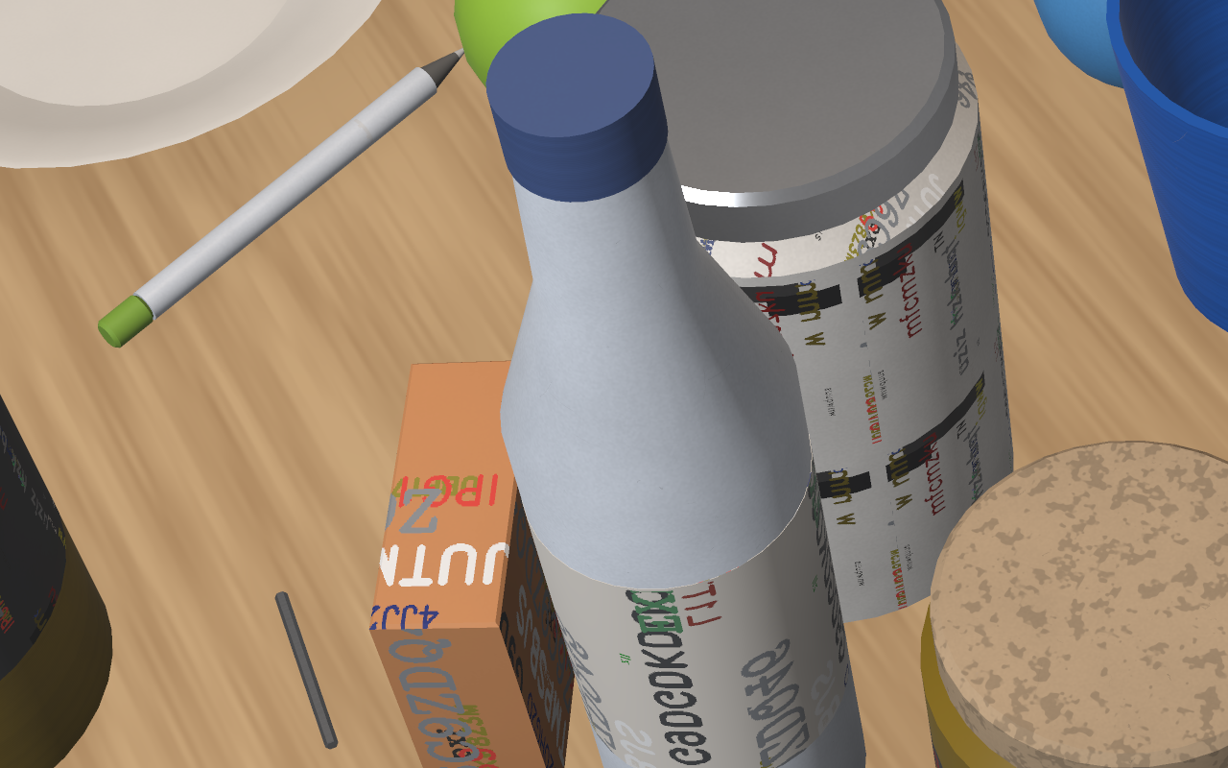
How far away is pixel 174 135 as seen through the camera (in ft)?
2.83

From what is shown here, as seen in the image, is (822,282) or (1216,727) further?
(822,282)

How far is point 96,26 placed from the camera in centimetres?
92.0

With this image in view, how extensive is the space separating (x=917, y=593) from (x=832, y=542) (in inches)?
1.35

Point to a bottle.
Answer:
(659, 436)

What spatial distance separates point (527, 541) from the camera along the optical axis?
70.7cm

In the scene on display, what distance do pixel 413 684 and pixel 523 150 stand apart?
7.06 inches

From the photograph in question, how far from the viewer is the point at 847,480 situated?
70.5 centimetres

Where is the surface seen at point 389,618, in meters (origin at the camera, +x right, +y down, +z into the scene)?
(-0.048, 0.050, 0.681)

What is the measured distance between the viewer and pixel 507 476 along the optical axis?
70.0 cm

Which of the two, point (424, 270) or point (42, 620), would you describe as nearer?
point (42, 620)

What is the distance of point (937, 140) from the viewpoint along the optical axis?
2.141ft

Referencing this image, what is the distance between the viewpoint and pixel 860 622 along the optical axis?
0.75 m

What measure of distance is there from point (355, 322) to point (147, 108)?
10.1cm

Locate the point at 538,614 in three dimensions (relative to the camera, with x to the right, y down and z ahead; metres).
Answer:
(-0.017, 0.052, 0.717)

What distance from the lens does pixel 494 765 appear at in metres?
0.72

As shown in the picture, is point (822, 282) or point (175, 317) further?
point (175, 317)

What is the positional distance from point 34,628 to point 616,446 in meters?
0.20
